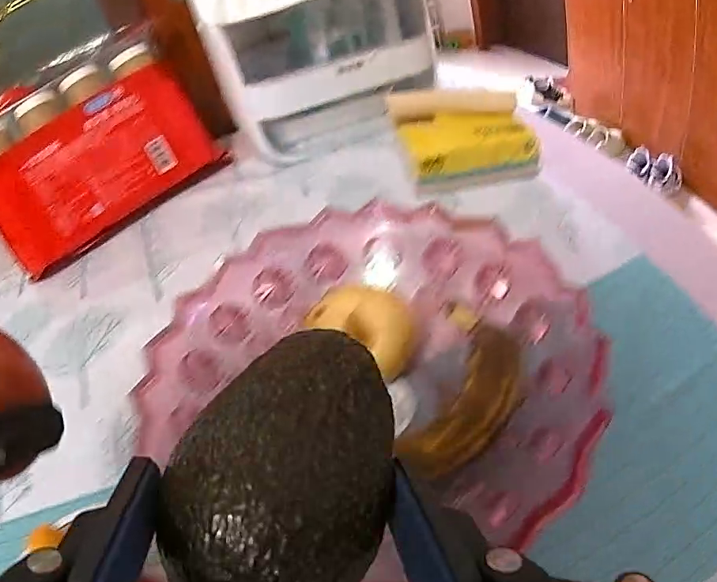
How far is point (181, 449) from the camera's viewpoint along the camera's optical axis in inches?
4.12

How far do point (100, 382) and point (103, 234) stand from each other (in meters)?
0.233

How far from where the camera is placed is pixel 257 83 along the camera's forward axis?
1.567 ft

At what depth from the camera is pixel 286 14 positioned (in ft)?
1.502

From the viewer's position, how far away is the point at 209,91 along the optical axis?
2.053 ft

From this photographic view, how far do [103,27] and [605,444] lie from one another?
76.2 cm

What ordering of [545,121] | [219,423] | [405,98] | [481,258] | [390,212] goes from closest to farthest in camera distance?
[219,423], [481,258], [390,212], [405,98], [545,121]

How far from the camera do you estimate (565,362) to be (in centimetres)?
25.5

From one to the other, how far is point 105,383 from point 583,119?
2177 millimetres

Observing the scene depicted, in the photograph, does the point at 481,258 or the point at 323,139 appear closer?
the point at 481,258

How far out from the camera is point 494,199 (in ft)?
1.490

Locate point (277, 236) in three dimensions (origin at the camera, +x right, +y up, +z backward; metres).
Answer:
(-0.059, 0.041, -0.355)

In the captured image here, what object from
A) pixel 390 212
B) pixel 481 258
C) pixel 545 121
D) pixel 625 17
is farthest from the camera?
pixel 625 17

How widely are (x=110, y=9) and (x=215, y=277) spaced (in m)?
0.511

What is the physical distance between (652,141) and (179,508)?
214.7cm

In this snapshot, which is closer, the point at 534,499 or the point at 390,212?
the point at 534,499

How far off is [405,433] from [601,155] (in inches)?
15.94

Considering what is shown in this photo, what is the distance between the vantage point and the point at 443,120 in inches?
17.76

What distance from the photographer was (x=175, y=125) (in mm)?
532

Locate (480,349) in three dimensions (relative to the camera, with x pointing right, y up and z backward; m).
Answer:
(0.072, -0.033, -0.277)

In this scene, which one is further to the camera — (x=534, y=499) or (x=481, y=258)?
(x=481, y=258)

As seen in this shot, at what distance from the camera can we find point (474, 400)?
0.834ft

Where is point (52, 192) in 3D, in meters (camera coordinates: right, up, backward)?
(-0.342, 0.123, -0.465)
